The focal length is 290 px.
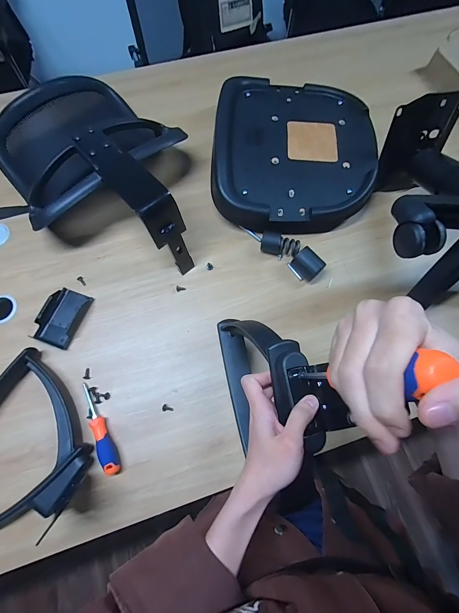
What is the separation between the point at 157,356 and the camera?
640 mm

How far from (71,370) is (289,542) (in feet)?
1.700

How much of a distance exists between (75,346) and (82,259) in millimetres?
216

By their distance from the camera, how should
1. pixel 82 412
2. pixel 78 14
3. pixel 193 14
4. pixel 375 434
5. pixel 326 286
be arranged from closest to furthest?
pixel 375 434
pixel 82 412
pixel 326 286
pixel 193 14
pixel 78 14

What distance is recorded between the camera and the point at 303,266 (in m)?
0.665

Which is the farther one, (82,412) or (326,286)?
(326,286)

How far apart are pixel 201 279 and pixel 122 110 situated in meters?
0.582

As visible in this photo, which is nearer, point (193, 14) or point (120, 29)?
point (193, 14)

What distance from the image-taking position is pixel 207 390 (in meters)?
0.621

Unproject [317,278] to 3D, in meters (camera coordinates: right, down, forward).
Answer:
(0.211, -0.068, 0.698)

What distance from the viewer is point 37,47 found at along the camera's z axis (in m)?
1.579

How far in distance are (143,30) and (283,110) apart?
790mm

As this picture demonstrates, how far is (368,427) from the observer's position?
17.7 cm

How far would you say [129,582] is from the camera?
0.925ft

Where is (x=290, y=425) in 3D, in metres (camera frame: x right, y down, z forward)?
(0.063, 0.123, 0.300)

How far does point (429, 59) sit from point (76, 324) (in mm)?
1349

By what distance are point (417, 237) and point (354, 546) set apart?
0.388 meters

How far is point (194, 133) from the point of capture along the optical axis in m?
0.838

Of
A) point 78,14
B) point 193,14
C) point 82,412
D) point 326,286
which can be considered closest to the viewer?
point 82,412

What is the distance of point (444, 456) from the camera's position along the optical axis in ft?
0.856

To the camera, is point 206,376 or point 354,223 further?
point 354,223

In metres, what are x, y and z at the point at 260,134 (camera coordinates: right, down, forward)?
(0.079, -0.440, 0.739)

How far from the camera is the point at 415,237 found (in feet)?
1.277
